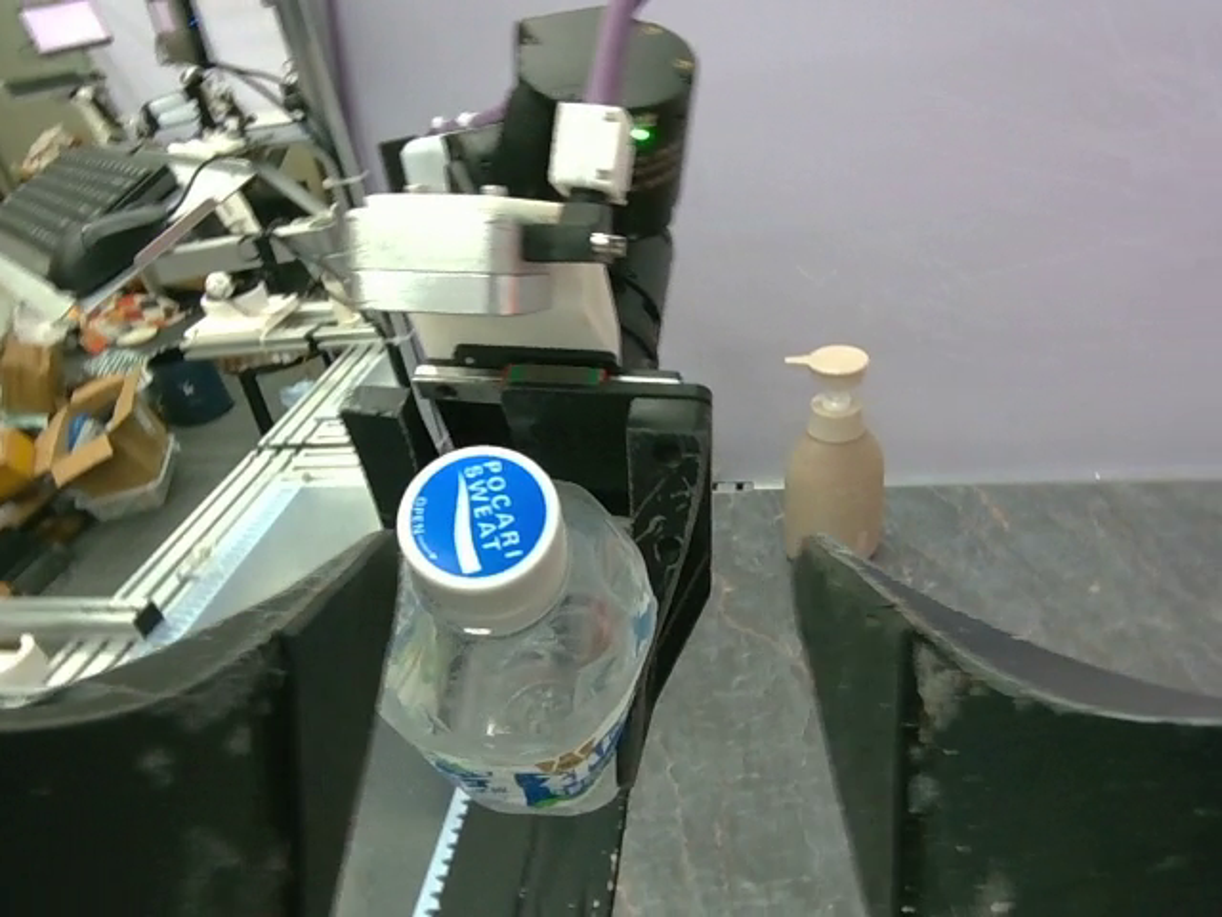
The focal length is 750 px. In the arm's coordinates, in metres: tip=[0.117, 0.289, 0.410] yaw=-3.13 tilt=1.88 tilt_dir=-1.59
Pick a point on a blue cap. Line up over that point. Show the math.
Blue cap: at (480, 514)
Going straight down, the gripper lands at: (620, 692)
Error right in the picture ≈ -0.019 m
Error up in the picture ≈ -0.006 m (measured in the arm's xy plane; from this camera angle, the point appears above the landing spot)
Picture right, in the arm's axes = (cos(yaw), sin(yaw)) = (cos(-3.13), sin(-3.13)) = (-1.000, -0.012)
Picture up, in the arm's axes = (-sin(yaw), cos(yaw)) = (0.012, -1.000)
Move = error right × picture right + error up × picture up = -0.019 × (-1.000, -0.012) + (-0.006) × (0.012, -1.000) = (0.019, 0.006) m
Target = tip + move = (0.117, 0.289) + (0.019, 0.006) = (0.136, 0.295) m
Distance to move = √(0.019² + 0.006²) = 0.01992 m
Lined up before moving (within 0.02 m)? 0.01992 < 0.02, so yes
